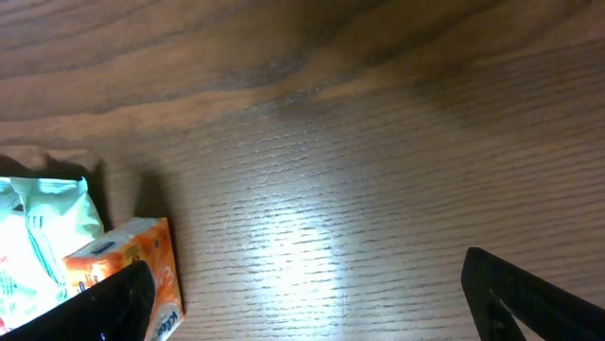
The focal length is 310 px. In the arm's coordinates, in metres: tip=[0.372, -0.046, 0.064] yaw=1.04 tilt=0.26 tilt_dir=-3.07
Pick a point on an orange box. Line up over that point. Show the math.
Orange box: at (139, 242)
Where the gripper would land: (320, 204)
Offset right in the image ≈ -0.091 m
Offset up in the image ≈ -0.016 m
Image right, in the arm's axes = (cos(yaw), sin(yaw)) = (cos(1.04), sin(1.04)) = (0.506, 0.862)
Image up, in the arm's axes = (-sin(yaw), cos(yaw)) = (-0.862, 0.506)
Move = offset right * image right + offset up * image up = -0.091 * (0.506, 0.862) + (-0.016) * (-0.862, 0.506) = (-0.032, -0.087) m
Target = tip + move = (0.372, -0.046) + (-0.032, -0.087) = (0.340, -0.133) m
Length of the move = sqrt((-0.032)^2 + (-0.087)^2) = 0.093 m
Lined up already (within 0.02 m)? 0.093 >= 0.02, so no
